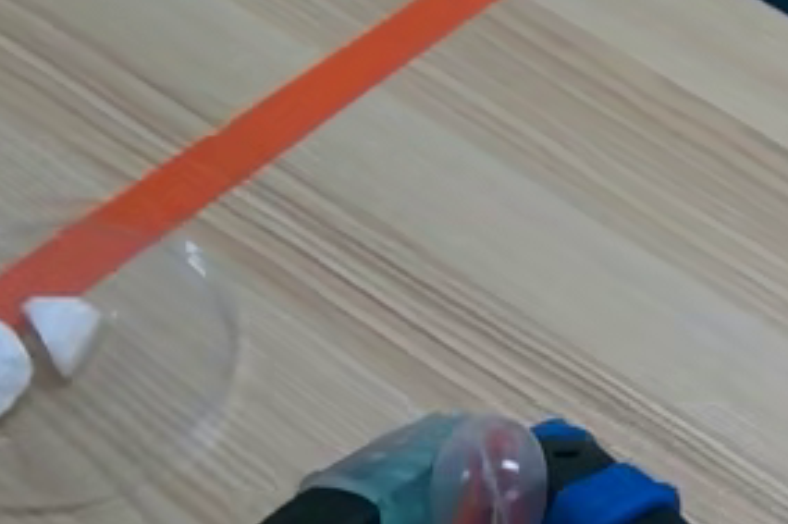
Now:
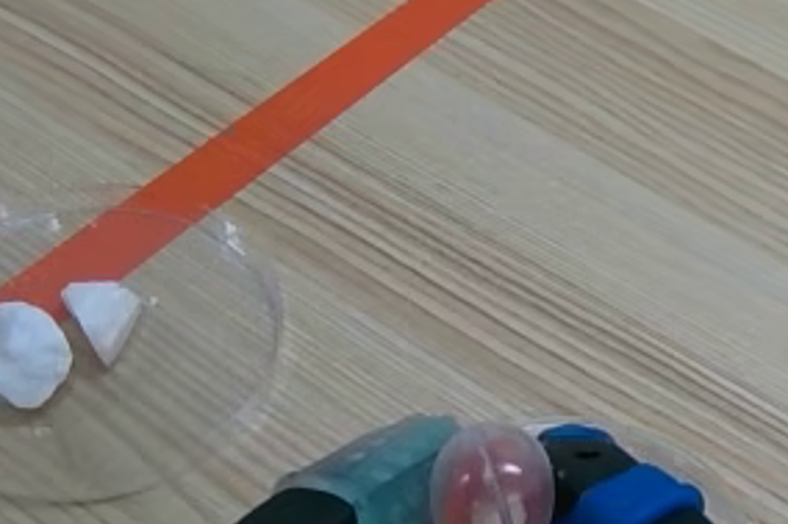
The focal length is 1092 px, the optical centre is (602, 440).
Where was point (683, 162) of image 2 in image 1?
[633, 196]
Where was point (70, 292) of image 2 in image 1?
[32, 305]
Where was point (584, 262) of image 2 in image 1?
[532, 290]
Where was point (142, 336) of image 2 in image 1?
[102, 351]
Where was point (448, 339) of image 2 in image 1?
[398, 362]
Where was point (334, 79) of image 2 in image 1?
[297, 103]
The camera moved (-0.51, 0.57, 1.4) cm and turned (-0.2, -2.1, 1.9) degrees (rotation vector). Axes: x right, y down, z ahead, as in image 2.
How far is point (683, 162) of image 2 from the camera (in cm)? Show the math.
Same point in image 1: (633, 196)
Lens distortion: small
With the camera's turn undone = (633, 196) rotated by (0.2, 2.1, -1.9) degrees = (665, 190)
Shift in y = 190 - 162 = 28 px
Pixels from centre = 190 - 440 = -250 px
Depth = (focal length × move down - pixels from centre × move ahead) / shift = (1092 × 0.57 - (-250) × 1.4) / 28 = (622.44 - (-350)) / 28 = 972.44 / 28 = 34.7 cm
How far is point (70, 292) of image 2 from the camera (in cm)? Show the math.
Same point in image 1: (32, 305)
Lens distortion: small
With the camera's turn undone = (32, 305) rotated by (0.2, 2.1, -1.9) degrees = (78, 322)
Shift in y = 322 - 292 = 30 px
Pixels from centre = 322 - 440 = -118 px
Depth = (focal length × move down - pixels from centre × move ahead) / shift = (1092 × 0.57 - (-118) × 1.4) / 30 = (622.44 - (-165.2)) / 30 = 787.64 / 30 = 26.3 cm
